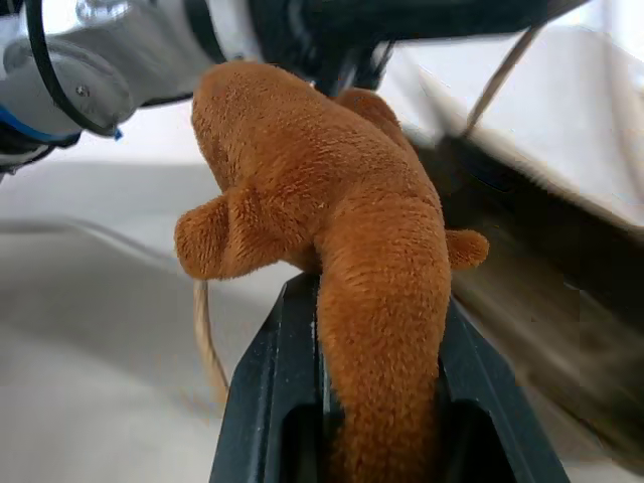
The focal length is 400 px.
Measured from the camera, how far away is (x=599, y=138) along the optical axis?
39.6 centimetres

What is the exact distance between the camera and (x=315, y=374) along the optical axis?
0.061 m

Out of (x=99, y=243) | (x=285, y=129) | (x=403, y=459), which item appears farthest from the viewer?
(x=99, y=243)

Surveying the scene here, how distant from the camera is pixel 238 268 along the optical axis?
0.259 ft

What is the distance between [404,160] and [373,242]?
22mm

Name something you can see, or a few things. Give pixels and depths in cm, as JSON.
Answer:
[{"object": "brown plush toy", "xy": [342, 220], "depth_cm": 7.1}]

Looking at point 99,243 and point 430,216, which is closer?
point 430,216

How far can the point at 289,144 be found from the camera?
3.08 inches

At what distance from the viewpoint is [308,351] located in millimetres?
65

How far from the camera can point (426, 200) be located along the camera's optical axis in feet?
0.237

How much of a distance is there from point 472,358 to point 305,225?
3.7 cm

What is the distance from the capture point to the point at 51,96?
7.04 inches

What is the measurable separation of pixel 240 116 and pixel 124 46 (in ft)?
0.404

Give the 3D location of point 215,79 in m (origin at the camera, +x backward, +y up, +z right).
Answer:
(-0.097, 0.040, -0.025)

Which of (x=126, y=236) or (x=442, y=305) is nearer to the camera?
(x=442, y=305)

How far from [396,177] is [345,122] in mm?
18

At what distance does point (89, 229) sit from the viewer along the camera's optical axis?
1.000 feet

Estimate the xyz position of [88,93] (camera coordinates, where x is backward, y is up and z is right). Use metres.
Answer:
(-0.183, 0.069, -0.107)
